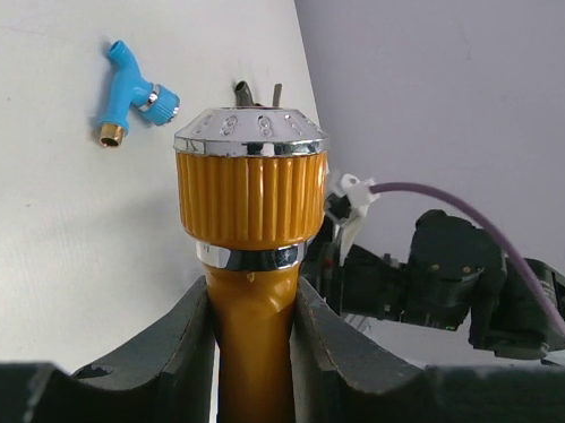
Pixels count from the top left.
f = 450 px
### How much distance separates the camera from the surface at (242,351) (m)? Return JSON.
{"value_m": 0.116}

### Depth estimate for the surface at (0,88), please. (Unit: m) Return JSON.
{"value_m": 0.329}

### What's the depth to the surface at (427,22) (m)? Return JSON.
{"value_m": 0.860}

### how about the surface at (241,158), is it farther than 0.2 m from the camera
Return JSON.
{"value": false}

### How far is the surface at (45,113) from where the picture was taken (m)? Return JSON.
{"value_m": 0.361}

### Estimate the real-world distance between the surface at (45,113) and the surface at (490,143). (Unit: m) Return JSON.
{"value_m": 0.761}

